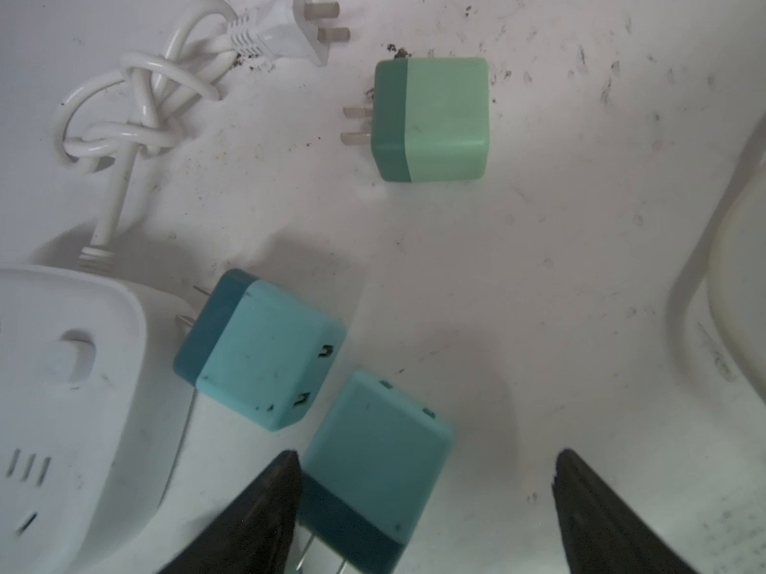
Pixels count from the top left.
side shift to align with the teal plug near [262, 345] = 56mm left
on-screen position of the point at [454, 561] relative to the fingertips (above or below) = below
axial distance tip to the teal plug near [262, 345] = 29mm
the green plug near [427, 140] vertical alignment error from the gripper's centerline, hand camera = 77mm up
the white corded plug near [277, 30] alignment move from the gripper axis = 66mm left, then 117mm up
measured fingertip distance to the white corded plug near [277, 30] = 180mm
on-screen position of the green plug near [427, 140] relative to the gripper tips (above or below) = above
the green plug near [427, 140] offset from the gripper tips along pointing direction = 69mm
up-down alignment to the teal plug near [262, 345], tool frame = 19mm up
